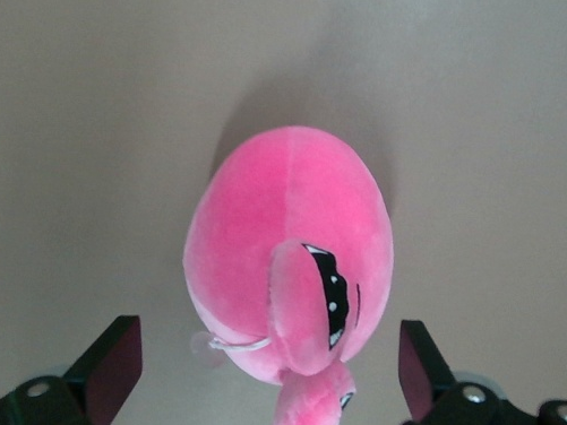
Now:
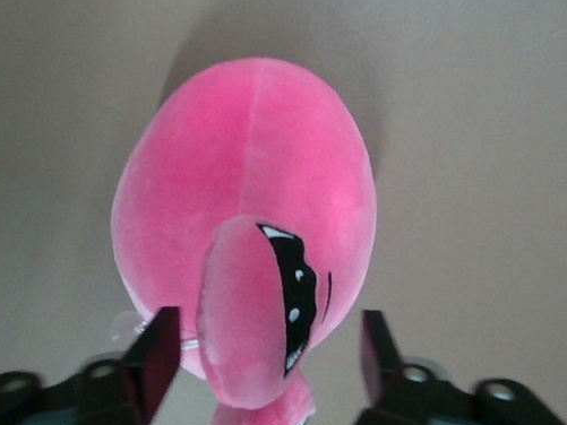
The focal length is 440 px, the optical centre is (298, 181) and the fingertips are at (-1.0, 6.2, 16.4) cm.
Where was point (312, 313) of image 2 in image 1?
[346, 309]
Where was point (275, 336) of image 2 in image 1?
[321, 317]
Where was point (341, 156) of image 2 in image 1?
[358, 195]
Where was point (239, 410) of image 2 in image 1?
[298, 381]
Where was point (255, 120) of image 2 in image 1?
[291, 173]
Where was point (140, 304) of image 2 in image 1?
[214, 320]
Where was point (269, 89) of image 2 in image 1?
[300, 150]
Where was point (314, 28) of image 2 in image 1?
[329, 99]
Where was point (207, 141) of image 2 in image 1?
[257, 192]
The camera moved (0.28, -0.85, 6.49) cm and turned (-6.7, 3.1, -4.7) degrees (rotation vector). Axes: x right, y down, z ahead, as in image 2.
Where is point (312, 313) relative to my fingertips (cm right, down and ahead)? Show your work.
Match in image 1: (346, 309)
Lens distortion: small
Without the rotation = (346, 309) rotated by (6.7, -3.1, 4.7) degrees = (313, 257)
Disparity in y = 257 - 313 = -56 px
Pixels from centre = 257 - 181 = 76 px
Depth = (focal length × move down - pixels from centre × move ahead) / disparity = (440 × (-0.85) - 76 × 6.49) / (-56) = (-374 - 493.24) / (-56) = -867.24 / (-56) = 15.5 cm
Right of the camera = (x - centre x) × depth / focal length = (312 - 298) × 15.5 / 440 = 0.5 cm
Down from the camera = (y - centre y) × depth / focal length = (313 - 181) × 15.5 / 440 = 4.7 cm
Offset = (right, down, depth) - fingertips = (0.5, 4.7, 15.5) - (-1.0, 6.2, 16.4) = (1.5, -1.5, -0.9) cm
Between the fingers? maybe
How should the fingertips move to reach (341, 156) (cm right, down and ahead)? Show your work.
Match in image 1: (358, 195)
Lens distortion: small
Without the rotation = (358, 195) rotated by (6.7, -3.1, 4.7) degrees = (335, 147)
Disparity in y = 147 - 156 = -9 px, too small to triangulate
Depth by eye ≈ 19.3 cm
Right of the camera = (x - centre x) × depth / focal length = (341 - 298) × 19.3 / 440 = 1.9 cm
Down from the camera = (y - centre y) × depth / focal length = (156 - 181) × 19.3 / 440 = -1.1 cm
Offset = (right, down, depth) - fingertips = (1.9, -1.1, 19.3) - (-1.0, 6.2, 16.4) = (2.9, -7.3, 2.9) cm
Between the fingers? no
